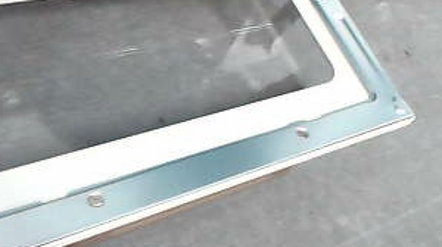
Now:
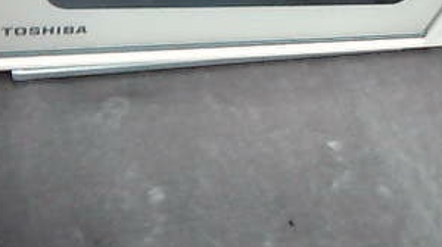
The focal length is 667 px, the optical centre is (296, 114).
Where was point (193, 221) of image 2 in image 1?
[55, 124]
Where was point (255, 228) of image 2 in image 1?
[123, 128]
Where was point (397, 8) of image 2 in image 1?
out of view
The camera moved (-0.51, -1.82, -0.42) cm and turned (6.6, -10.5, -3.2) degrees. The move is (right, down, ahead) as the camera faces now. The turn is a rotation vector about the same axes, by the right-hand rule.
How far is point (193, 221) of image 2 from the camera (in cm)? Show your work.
Same point in image 1: (55, 124)
Lens distortion: small
Without the rotation = (55, 124) rotated by (-6.6, 10.5, 3.2) degrees = (183, 190)
Disparity in y = 190 - 221 = -31 px
Pixels from centre = 190 - 114 = 76 px
Depth = (focal length * move down - pixels from centre * move ahead) / disparity = (667 * (-1.82) - 76 * (-0.42)) / (-31) = (-1213.94 - (-31.92)) / (-31) = -1182.02 / (-31) = 38.1 cm
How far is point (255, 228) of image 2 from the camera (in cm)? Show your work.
Same point in image 1: (123, 128)
Lens distortion: small
Without the rotation = (123, 128) rotated by (-6.6, 10.5, 3.2) degrees = (245, 198)
Disparity in y = 198 - 228 = -30 px
Pixels from centre = 198 - 114 = 84 px
Depth = (focal length * move down - pixels from centre * move ahead) / disparity = (667 * (-1.82) - 84 * (-0.42)) / (-30) = (-1213.94 - (-35.28)) / (-30) = -1178.66 / (-30) = 39.3 cm
